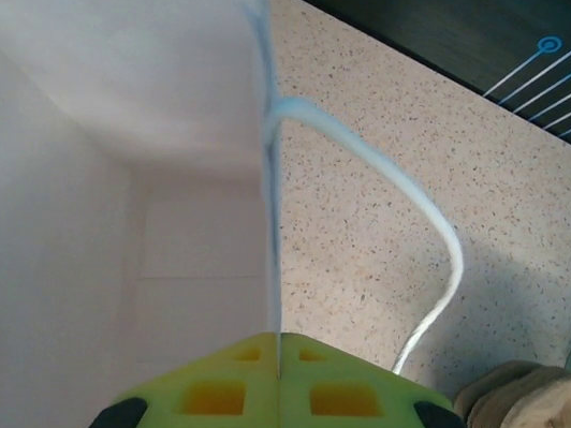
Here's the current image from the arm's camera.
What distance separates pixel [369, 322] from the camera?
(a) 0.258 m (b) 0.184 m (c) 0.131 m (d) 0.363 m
(d)
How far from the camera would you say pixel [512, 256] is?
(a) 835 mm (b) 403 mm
(b)
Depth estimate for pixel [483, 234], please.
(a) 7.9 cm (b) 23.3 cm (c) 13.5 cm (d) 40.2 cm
(d)
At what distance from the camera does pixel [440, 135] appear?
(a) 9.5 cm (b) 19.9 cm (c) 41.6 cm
(c)
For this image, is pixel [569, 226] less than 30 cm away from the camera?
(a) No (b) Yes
(a)
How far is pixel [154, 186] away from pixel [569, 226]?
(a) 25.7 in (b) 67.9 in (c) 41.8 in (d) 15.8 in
(d)
